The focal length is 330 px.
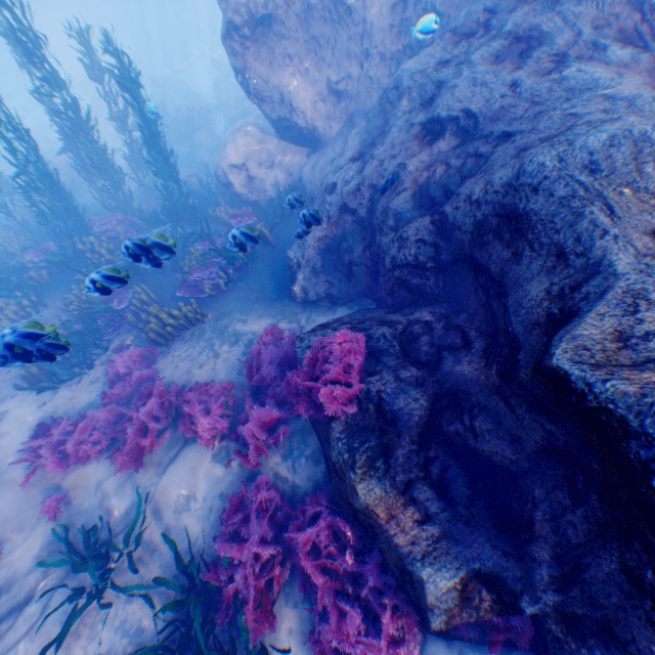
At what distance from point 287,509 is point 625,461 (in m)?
4.07

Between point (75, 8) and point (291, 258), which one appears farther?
point (75, 8)

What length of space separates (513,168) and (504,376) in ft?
8.31

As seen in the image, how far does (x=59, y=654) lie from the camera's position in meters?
4.43

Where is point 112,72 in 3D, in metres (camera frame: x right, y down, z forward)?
(-6.94, -8.23, 10.55)

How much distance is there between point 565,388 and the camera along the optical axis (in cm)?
271

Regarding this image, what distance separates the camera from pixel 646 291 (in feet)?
9.13

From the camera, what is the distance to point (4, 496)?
20.5 feet

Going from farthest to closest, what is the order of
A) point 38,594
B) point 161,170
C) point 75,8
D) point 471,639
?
point 75,8, point 161,170, point 38,594, point 471,639

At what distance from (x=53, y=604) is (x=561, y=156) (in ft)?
29.8

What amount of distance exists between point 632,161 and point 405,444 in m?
3.98

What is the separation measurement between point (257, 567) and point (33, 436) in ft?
18.5

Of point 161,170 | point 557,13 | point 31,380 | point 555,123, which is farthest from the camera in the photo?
point 161,170

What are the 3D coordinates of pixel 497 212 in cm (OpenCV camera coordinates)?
(218, -147, 418)

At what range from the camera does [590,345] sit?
2.70 m

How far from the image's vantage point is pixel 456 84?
252 inches

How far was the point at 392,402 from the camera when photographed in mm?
4414

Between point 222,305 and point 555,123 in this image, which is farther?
point 222,305

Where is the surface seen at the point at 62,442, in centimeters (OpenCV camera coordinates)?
(-518, 226, 642)

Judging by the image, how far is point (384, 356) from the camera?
4887 millimetres

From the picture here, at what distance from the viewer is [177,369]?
7.45 metres

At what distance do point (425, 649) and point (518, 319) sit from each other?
402 centimetres

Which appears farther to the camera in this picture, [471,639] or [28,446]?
[28,446]
